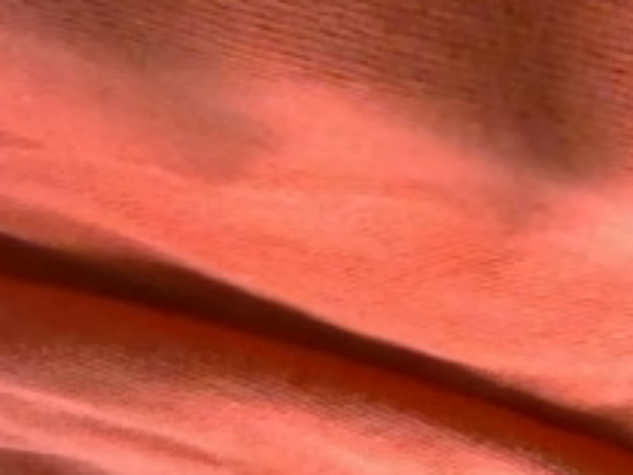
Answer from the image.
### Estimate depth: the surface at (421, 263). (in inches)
Approx. 4.7 inches

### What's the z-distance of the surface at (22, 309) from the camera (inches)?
Approx. 5.9 inches

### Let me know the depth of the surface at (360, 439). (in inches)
Approx. 5.4 inches

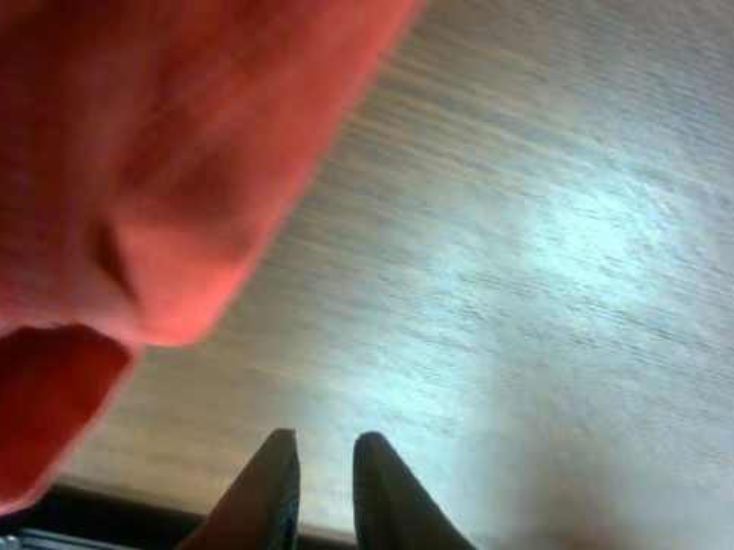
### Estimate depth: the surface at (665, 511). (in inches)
Approx. 8.9 inches

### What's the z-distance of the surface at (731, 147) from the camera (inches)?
Approx. 4.2 inches

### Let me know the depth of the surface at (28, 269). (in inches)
Approx. 3.7 inches

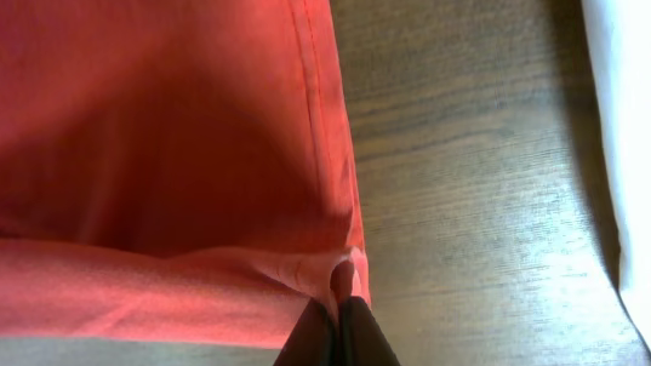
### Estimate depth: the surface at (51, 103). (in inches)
Approx. 7.1 inches

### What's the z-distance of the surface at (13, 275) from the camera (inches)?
Approx. 8.6 inches

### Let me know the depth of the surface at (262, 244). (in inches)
Approx. 7.5 inches

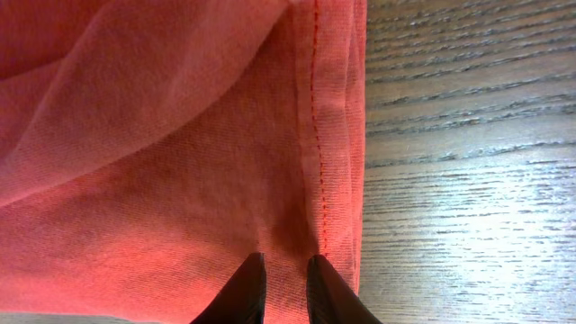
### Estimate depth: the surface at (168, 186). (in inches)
Approx. 4.1 inches

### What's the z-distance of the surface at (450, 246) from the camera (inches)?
Approx. 3.9 inches

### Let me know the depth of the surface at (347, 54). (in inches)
Approx. 3.0 inches

